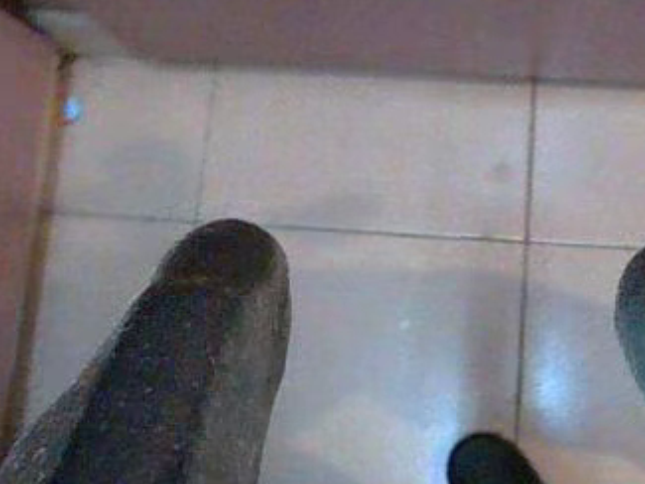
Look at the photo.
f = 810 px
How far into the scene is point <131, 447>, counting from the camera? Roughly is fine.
~6 centimeters
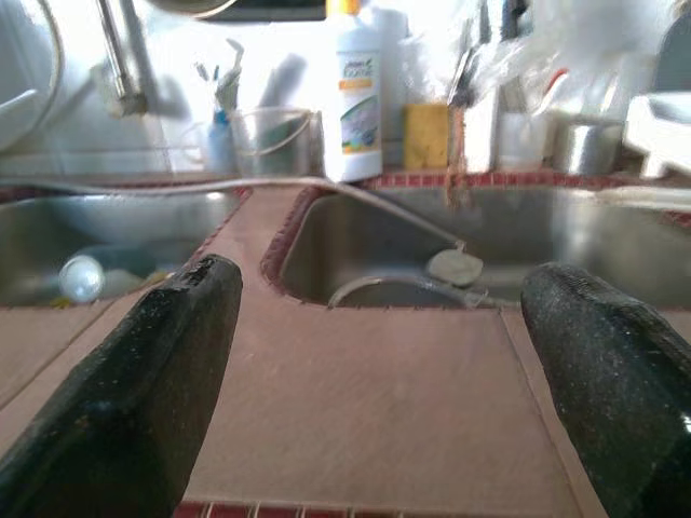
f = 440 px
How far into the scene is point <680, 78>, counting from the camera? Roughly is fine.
~52 centimeters
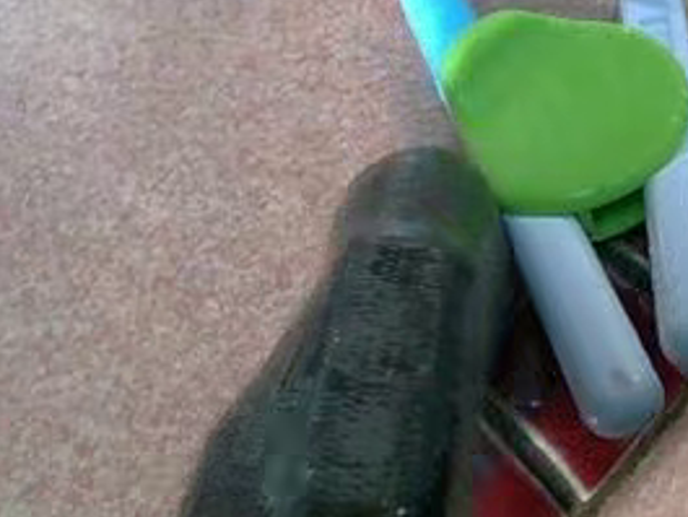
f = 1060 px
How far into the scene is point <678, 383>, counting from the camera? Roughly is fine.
~10 centimeters
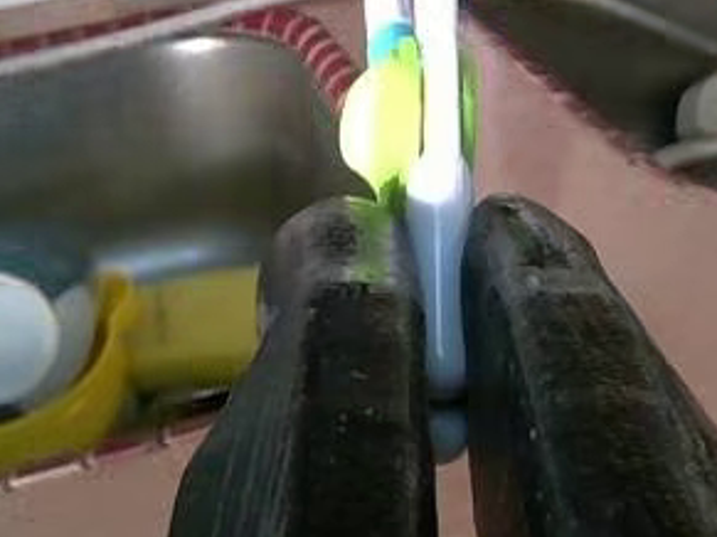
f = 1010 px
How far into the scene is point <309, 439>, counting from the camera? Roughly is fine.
~6 centimeters
